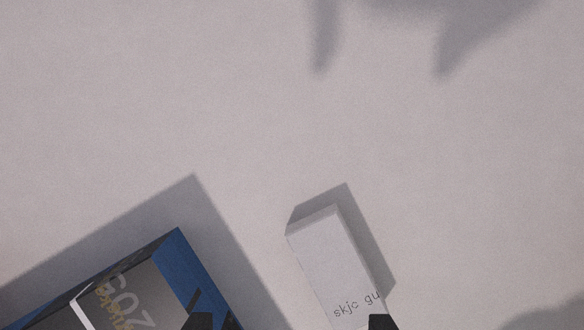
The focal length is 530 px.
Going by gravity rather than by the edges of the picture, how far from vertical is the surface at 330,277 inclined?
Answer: 90 deg
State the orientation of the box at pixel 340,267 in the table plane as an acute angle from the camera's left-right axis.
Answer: 63 deg
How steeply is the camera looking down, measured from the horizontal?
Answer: 81 deg
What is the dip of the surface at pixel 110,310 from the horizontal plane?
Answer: 0 deg
